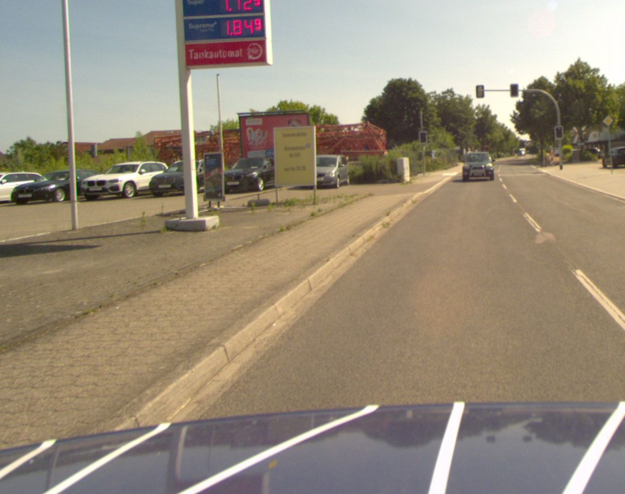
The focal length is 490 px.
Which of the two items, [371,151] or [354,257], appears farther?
[371,151]

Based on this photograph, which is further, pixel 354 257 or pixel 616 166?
pixel 616 166

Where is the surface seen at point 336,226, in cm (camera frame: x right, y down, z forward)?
(61, -45, 1139)

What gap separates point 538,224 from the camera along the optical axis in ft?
33.6

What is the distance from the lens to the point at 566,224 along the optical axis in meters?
10.0

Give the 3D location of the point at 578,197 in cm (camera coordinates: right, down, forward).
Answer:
(925, -154, 1555)

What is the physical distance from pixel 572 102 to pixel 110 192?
47.0 metres

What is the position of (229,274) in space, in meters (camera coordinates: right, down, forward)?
(-1.01, 0.33, 7.52)

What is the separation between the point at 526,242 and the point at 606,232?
199 centimetres

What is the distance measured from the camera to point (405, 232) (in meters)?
10.6

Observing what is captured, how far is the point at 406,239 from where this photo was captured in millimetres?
9762

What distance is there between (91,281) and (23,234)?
7.83m

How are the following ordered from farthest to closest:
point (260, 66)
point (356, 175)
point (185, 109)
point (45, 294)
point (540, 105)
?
point (540, 105)
point (356, 175)
point (185, 109)
point (260, 66)
point (45, 294)

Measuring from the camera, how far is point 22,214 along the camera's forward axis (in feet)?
68.9

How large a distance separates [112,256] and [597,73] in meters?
58.8

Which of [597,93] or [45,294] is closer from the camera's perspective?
[45,294]

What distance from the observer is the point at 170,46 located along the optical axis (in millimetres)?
9803

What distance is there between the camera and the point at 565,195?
639 inches

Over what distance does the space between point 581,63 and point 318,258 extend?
57.9 metres

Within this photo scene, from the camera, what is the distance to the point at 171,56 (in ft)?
32.6

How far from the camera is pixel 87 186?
25.0 m

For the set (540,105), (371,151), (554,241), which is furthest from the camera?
(540,105)

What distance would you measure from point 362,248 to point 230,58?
14.4 feet
